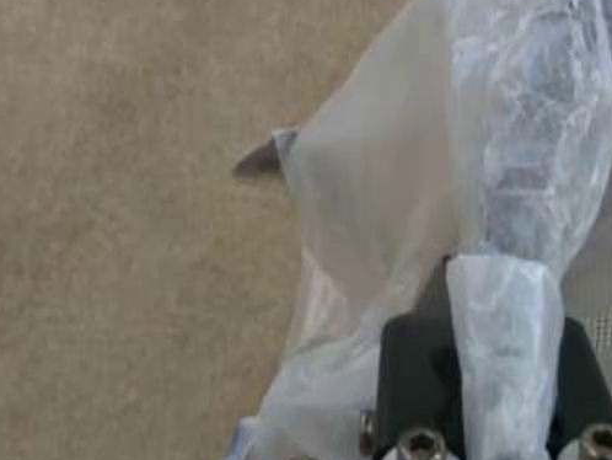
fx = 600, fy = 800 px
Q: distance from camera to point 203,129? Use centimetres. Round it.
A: about 52 cm
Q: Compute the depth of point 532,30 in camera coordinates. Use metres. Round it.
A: about 0.11 m
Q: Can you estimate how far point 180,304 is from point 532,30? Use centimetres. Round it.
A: about 36 cm
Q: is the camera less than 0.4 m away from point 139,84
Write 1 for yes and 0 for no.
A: 0
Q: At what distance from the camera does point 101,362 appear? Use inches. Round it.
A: about 17 in
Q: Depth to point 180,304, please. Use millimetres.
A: about 448 mm
